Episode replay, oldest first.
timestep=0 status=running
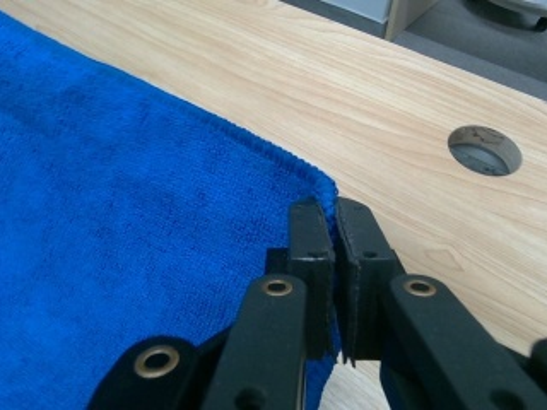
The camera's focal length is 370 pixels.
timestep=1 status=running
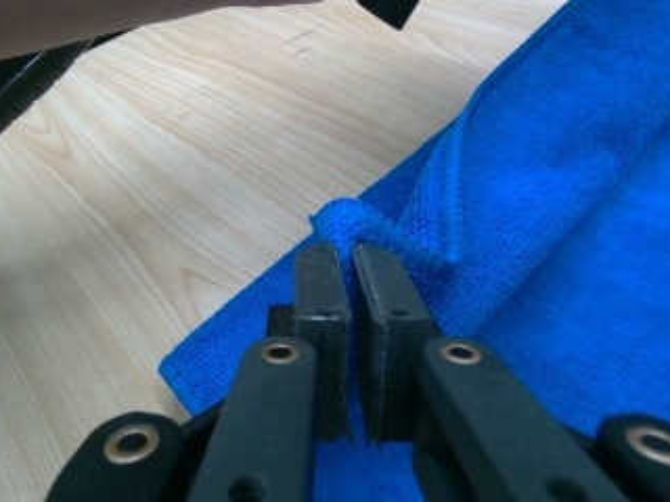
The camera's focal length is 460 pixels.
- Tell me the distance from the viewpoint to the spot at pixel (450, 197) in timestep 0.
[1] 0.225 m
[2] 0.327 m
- 1
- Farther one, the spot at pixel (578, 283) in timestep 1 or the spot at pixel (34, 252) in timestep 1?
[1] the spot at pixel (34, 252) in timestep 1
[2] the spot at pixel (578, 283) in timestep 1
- 1
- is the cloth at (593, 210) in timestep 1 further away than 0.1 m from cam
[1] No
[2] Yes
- 2
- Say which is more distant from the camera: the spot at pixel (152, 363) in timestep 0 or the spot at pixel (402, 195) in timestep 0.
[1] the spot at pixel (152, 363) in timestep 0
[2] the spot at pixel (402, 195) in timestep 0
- 2
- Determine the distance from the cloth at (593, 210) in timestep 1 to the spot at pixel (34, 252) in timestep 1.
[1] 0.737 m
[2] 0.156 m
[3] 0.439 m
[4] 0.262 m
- 4
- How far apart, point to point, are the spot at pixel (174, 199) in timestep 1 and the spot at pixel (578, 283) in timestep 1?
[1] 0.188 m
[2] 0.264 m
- 1
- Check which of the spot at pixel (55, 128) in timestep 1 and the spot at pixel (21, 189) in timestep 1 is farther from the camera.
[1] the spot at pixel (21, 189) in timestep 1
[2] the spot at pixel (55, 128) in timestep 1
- 2
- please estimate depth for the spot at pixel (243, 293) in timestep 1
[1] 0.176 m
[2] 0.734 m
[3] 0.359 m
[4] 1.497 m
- 1
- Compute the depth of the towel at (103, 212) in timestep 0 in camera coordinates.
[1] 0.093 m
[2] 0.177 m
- 2
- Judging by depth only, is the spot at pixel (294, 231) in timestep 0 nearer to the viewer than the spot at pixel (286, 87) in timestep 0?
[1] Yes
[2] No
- 1
